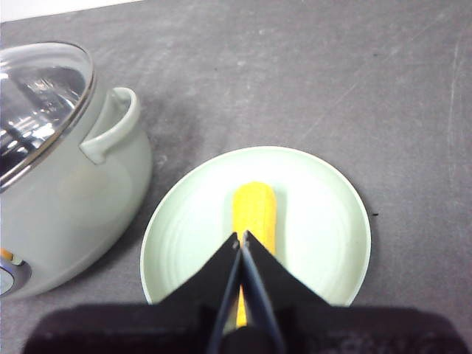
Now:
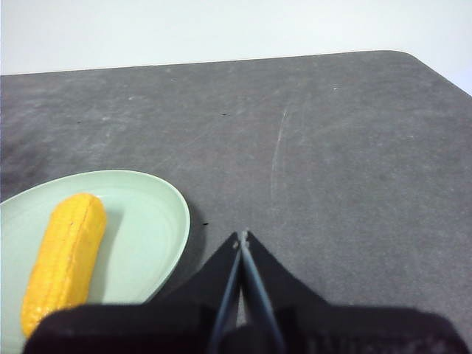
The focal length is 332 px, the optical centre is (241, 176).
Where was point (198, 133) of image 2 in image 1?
[348, 86]
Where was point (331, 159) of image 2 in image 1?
out of view
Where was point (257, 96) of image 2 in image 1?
[416, 23]
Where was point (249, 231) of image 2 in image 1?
[428, 230]
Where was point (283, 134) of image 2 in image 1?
[458, 88]
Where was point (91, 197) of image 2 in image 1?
[264, 186]
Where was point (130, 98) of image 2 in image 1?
[260, 32]
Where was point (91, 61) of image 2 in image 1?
out of view
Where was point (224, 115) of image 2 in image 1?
[376, 56]
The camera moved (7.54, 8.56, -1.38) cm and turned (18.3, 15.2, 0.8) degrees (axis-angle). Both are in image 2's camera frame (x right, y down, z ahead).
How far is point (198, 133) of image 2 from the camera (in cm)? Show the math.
Same point in image 1: (348, 86)
Lens distortion: small
Corrected for the turn = (348, 86) rotated by (-18.3, -15.2, -0.8) degrees = (253, 196)
Disparity in y = 196 - 133 = 63 px
Pixels from centre = 196 - 176 = 20 px
Depth = (focal length · move down - pixels from centre · move ahead) / disparity = (332 · 8.56 - 20 · (-1.38)) / 63 = (2841.92 - (-27.6)) / 63 = 2869.52 / 63 = 45.5 cm
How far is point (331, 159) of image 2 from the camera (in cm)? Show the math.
Same point in image 1: out of view, so can't triangulate
Depth ≈ 38.5 cm
